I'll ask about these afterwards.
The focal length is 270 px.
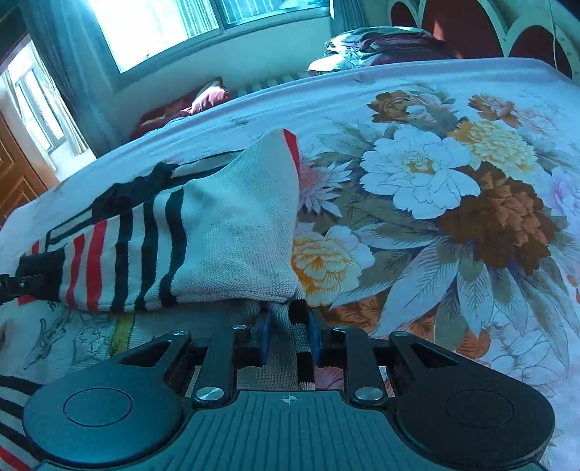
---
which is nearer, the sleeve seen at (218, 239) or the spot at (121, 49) sleeve seen at (218, 239)
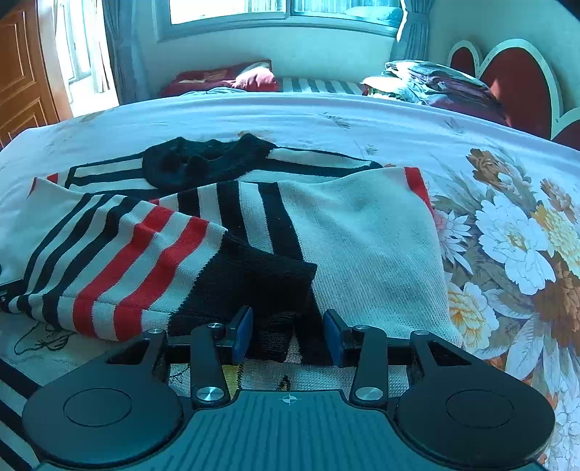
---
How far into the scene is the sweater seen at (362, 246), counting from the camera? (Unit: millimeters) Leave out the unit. 188
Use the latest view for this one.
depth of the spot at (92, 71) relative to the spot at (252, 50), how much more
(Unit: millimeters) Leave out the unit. 892
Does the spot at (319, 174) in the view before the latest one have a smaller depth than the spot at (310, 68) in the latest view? Yes
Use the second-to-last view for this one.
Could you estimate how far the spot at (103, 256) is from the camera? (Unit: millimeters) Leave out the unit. 221
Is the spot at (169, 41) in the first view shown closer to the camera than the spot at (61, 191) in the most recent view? No
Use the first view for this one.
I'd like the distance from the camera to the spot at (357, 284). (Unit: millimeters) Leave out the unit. 171
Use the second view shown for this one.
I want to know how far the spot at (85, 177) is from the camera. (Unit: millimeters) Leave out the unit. 264
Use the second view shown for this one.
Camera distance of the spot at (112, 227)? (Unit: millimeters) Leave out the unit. 190
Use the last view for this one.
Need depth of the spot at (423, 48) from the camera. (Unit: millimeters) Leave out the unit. 1262
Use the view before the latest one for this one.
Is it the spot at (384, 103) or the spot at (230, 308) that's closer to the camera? spot at (230, 308)
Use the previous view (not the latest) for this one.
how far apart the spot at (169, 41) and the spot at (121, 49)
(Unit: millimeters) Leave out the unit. 373
